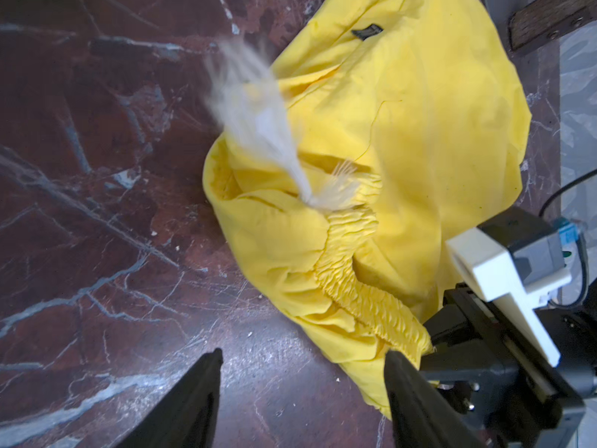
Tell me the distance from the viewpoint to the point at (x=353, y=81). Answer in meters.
0.187 m

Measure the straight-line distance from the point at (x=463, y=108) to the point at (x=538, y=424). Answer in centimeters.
26.6 cm

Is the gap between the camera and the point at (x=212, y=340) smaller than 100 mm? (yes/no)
no

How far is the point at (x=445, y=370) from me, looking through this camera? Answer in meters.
0.162 m

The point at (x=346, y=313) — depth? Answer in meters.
0.161 m

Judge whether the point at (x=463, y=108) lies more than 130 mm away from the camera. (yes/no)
yes

